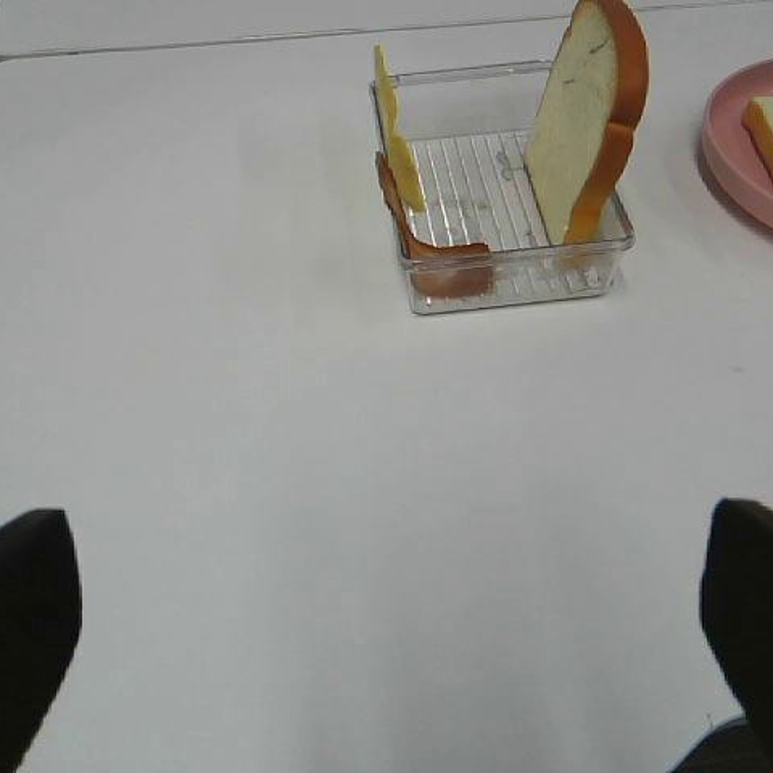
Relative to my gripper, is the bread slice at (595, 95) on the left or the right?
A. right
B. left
A. right
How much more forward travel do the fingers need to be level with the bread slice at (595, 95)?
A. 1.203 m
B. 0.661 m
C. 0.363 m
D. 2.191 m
C. 0.363 m
